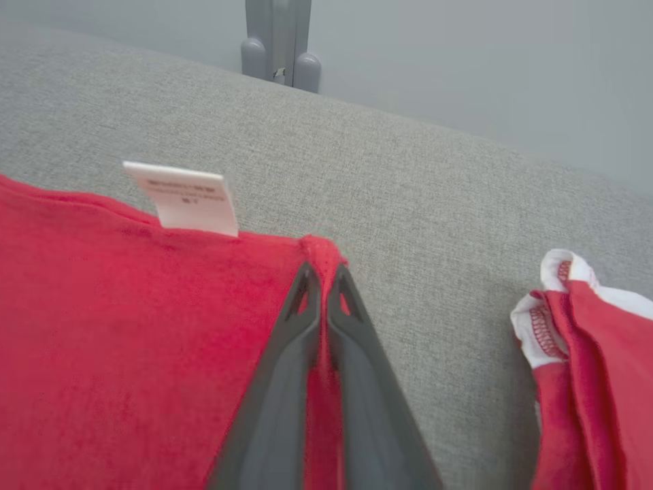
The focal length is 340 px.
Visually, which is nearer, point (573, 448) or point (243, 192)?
point (573, 448)

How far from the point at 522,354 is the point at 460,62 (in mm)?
438

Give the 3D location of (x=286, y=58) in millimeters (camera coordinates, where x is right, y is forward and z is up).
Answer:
(-63, 517, 292)

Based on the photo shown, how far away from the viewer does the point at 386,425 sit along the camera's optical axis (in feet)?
0.19

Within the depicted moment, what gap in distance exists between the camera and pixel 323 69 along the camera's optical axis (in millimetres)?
519

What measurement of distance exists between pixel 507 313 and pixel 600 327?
4.6 centimetres

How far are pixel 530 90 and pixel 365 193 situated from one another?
42.6 cm

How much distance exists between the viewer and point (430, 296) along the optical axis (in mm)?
176

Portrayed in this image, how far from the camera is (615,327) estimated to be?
143 mm

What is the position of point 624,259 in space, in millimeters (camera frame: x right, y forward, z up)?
(196, 223, -10)

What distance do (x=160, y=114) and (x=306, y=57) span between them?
36.3 cm

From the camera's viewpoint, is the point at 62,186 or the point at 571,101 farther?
the point at 571,101

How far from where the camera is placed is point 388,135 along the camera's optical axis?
0.805 ft

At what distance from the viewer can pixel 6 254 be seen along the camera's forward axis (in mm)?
141

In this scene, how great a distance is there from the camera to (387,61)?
1.602 ft

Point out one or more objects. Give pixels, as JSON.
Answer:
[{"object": "white label", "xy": [185, 197]}]

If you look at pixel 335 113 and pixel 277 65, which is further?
pixel 277 65

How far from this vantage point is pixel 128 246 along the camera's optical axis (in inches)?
6.06
